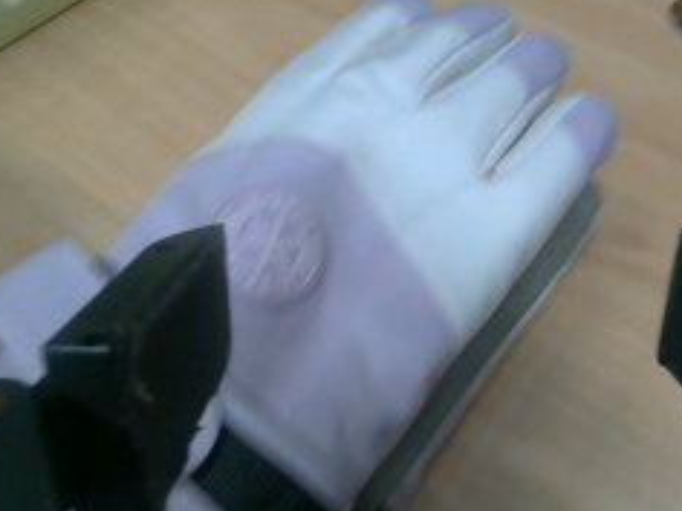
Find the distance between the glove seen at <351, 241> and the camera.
16.2 cm.
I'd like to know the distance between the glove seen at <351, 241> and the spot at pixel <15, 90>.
22.1 cm.
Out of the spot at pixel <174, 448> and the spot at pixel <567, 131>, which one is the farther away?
The spot at pixel <567, 131>.
